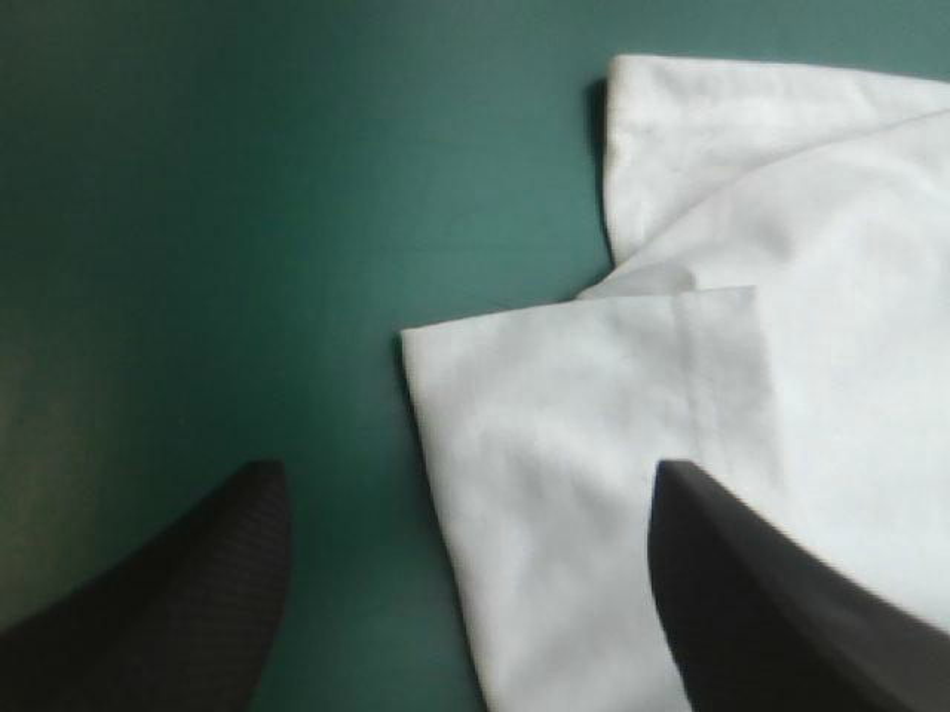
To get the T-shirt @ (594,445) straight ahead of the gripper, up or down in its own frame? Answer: down
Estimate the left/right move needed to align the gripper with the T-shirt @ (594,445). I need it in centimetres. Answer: right: 3.4
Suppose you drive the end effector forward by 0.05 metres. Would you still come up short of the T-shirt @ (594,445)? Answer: yes
